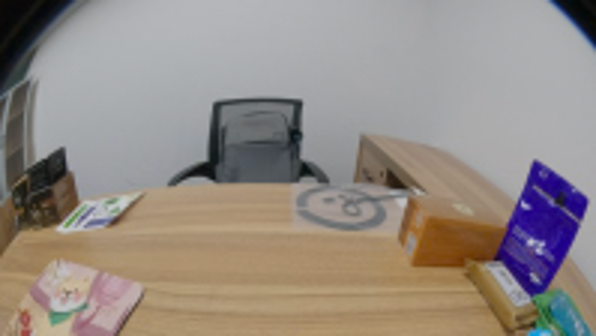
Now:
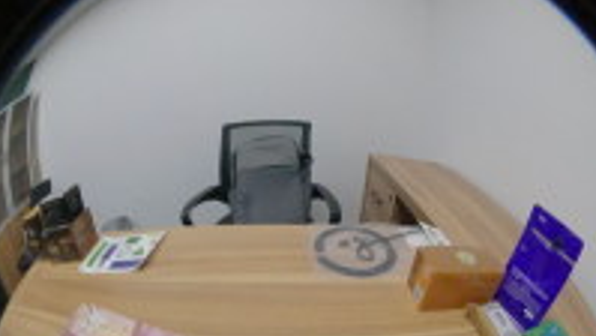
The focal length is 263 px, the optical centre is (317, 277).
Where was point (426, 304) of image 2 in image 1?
[420, 257]
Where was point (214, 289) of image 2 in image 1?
[182, 238]
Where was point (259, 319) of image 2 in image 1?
[226, 265]
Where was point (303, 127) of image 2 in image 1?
[295, 105]
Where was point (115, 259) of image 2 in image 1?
[91, 218]
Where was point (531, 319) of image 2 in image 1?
[537, 284]
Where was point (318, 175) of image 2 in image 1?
[310, 157]
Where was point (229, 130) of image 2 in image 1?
[219, 107]
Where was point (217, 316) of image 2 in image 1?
[181, 263]
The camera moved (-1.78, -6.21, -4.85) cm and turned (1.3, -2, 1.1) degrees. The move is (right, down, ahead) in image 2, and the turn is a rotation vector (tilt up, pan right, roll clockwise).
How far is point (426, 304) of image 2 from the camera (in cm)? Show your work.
Same point in image 1: (420, 257)
Lens distortion: too large to triangulate
Depth by eye ≈ 37.3 cm
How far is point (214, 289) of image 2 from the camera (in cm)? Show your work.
Same point in image 1: (182, 238)
Lens distortion: too large to triangulate
Depth by eye ≈ 38.9 cm
